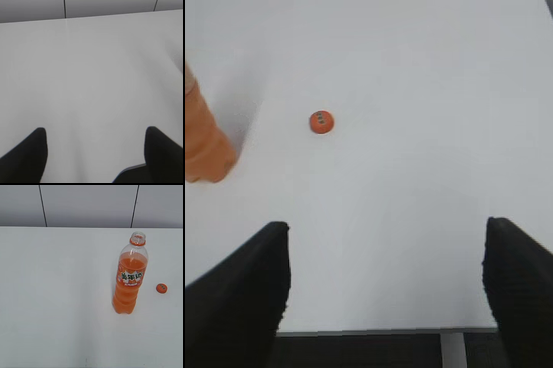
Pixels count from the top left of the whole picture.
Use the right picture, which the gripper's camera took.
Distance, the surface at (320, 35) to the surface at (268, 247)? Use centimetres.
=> About 54.8 centimetres
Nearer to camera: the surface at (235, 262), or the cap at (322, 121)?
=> The surface at (235, 262)
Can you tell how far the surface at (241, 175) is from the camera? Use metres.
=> About 0.444 metres
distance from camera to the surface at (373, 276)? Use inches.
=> About 14.5 inches
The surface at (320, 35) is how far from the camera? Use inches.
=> About 23.1 inches
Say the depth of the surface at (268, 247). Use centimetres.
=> About 10.2 centimetres
